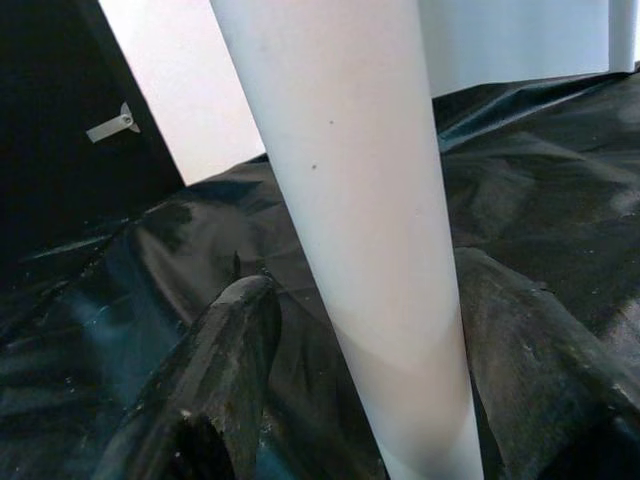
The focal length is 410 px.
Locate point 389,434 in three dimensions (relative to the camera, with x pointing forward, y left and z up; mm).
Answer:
(95, -16, -46)

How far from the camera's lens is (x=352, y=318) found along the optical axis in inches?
3.16

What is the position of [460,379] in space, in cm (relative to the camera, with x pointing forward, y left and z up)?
(8.9, -3.0, -3.1)

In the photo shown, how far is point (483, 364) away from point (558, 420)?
2.2 centimetres

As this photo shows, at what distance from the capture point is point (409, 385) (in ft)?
0.277

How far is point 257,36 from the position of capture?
0.062 meters

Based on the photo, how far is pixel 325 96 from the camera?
0.062 m

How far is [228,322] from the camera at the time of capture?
7.6cm

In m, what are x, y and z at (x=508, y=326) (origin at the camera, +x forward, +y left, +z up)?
(0.072, -0.033, -0.016)

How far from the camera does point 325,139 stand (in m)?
0.065

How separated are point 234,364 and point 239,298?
0.017 meters

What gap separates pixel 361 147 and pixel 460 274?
0.040 meters

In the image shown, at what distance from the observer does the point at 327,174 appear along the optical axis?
6.7 cm

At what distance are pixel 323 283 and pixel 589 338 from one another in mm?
46

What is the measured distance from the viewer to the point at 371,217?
6.9cm

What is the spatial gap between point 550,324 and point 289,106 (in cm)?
5.5

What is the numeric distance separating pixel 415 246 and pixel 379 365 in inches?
1.08

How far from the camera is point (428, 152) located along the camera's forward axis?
0.233ft
